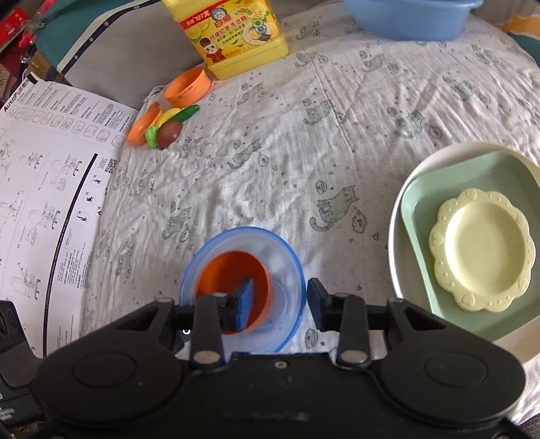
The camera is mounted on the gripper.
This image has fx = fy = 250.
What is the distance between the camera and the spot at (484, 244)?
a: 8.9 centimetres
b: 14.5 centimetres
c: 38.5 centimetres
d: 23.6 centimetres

b

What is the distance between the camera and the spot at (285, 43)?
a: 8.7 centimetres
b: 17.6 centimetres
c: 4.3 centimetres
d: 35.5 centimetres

d

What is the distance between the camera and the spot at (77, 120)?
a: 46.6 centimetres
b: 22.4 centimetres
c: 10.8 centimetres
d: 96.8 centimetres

a

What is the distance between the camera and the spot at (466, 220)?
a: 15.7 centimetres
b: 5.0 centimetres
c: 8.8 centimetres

a

